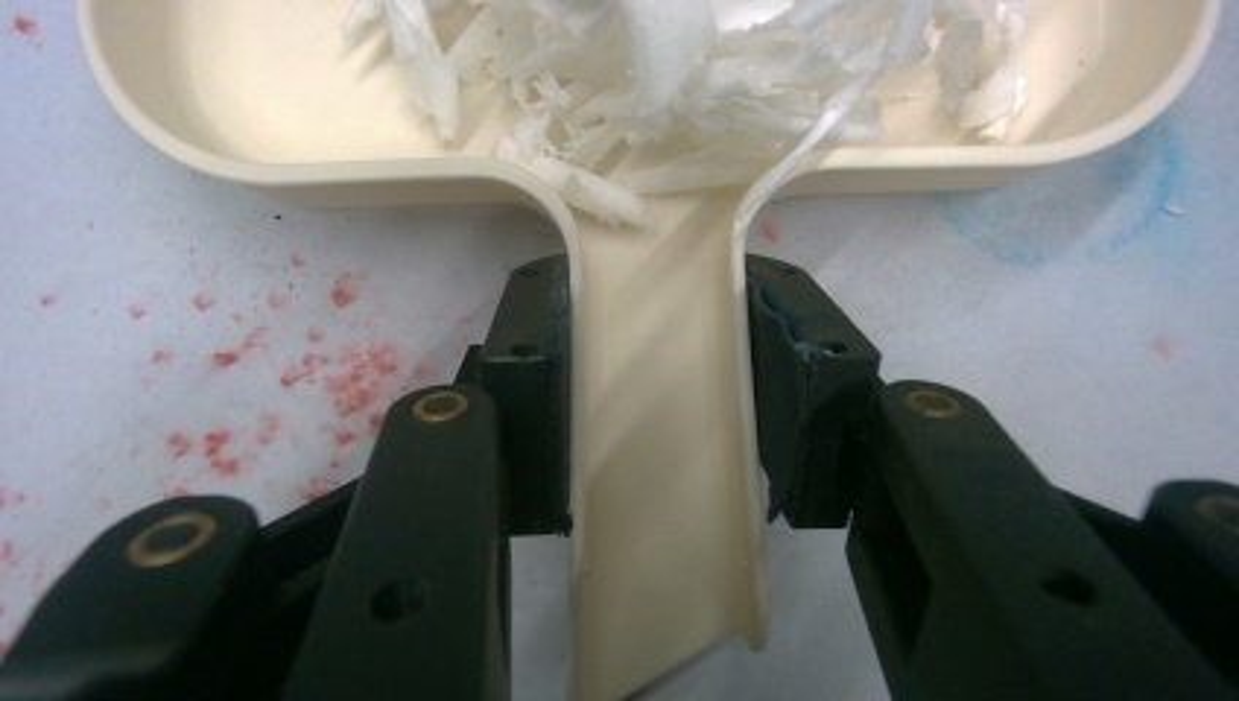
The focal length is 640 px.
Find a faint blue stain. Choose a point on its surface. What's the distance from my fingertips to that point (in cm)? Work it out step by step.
Where the fingertips would meet: at (647, 323), depth ≈ 10.8 cm
Faint blue stain: at (1091, 205), depth ≈ 11.2 cm
Ahead = object depth - fingertip depth = 11.2 - 10.8 = 0.4 cm
Right of the fingertips ≈ 7.9 cm
Down from the fingertips ≈ -2.1 cm
Distance = √(ahead² + right² + down²) = √(0.4² + 7.9² + (-2.1)²) = 8.2 cm
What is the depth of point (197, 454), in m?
0.114
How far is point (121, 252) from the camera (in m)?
0.118
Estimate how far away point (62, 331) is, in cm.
11.7
